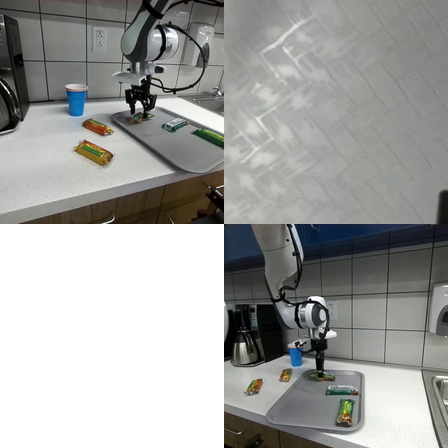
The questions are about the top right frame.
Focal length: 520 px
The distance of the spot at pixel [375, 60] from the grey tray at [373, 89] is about 0.010 m.
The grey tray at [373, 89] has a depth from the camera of 0.184 m.
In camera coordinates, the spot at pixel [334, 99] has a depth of 0.189 m.
